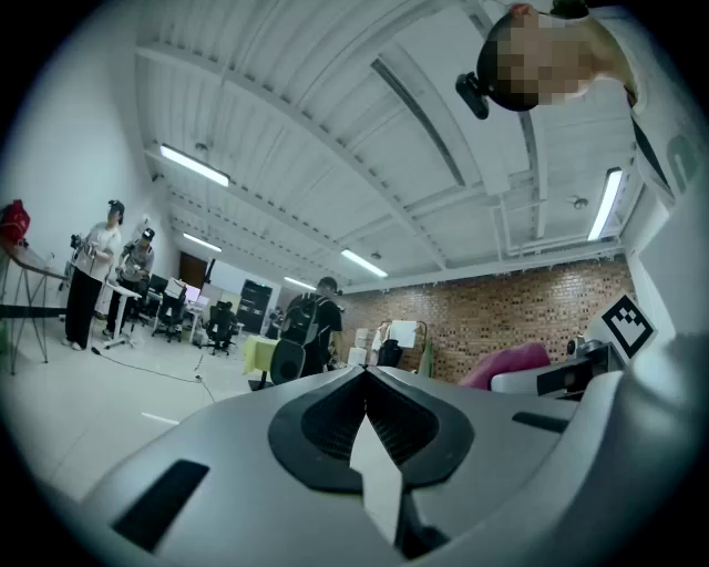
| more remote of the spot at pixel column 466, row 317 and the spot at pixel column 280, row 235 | The spot at pixel column 280, row 235. |
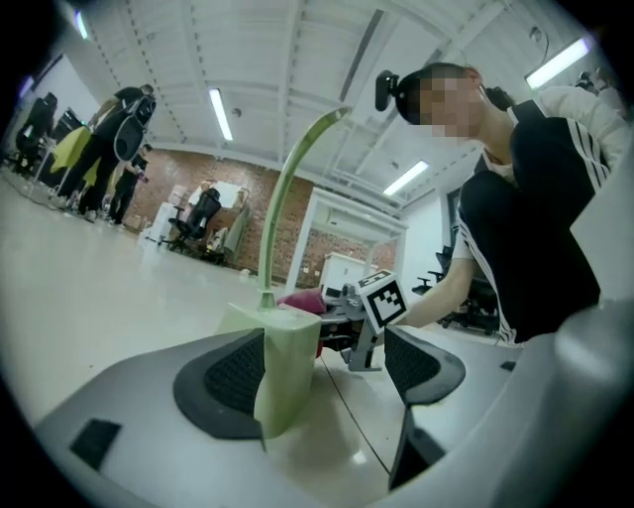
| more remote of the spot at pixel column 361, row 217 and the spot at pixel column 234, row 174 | The spot at pixel column 234, row 174. |
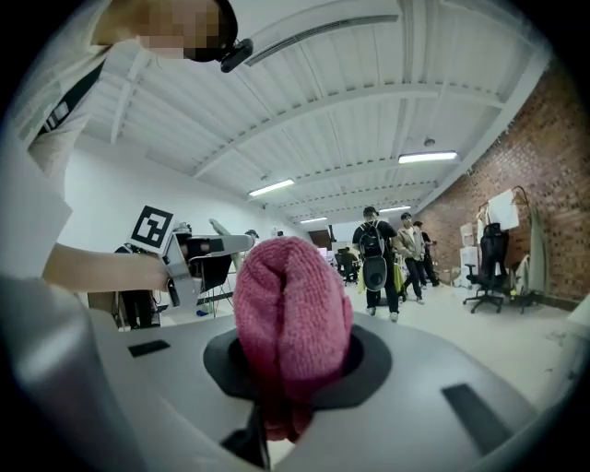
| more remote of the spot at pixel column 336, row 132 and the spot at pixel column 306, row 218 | The spot at pixel column 306, row 218. |
